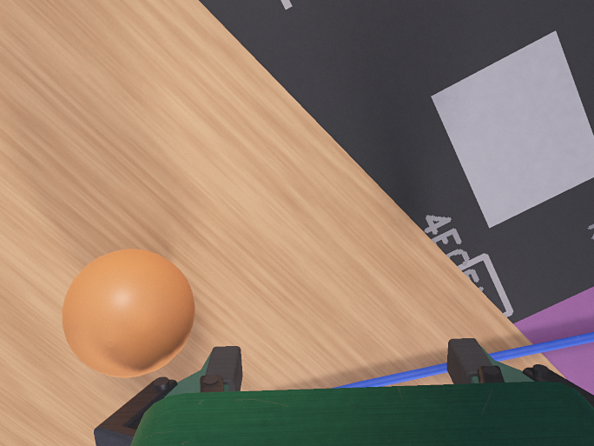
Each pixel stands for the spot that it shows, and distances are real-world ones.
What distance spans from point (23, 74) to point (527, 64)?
6.71 inches

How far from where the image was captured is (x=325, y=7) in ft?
0.565

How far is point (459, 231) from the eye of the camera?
0.196 m

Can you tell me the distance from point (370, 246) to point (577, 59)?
0.096 meters

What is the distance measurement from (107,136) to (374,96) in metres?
0.094

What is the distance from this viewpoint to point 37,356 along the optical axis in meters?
0.208

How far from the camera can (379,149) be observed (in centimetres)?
18.6

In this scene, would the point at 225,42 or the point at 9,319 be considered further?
the point at 9,319

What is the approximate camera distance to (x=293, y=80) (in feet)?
0.587

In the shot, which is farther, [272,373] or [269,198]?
[272,373]

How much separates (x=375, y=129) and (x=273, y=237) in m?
0.054

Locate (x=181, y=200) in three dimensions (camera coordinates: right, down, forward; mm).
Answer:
(-42, -8, 190)

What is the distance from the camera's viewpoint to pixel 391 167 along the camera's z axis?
0.617 ft

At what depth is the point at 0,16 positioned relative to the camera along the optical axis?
0.564 feet

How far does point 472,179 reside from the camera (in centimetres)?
19.0

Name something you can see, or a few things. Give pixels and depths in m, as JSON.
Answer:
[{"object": "ball", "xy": [128, 313], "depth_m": 0.159}]

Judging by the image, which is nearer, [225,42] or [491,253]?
[225,42]

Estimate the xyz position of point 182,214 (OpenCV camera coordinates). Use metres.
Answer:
(-0.042, -0.003, 0.192)
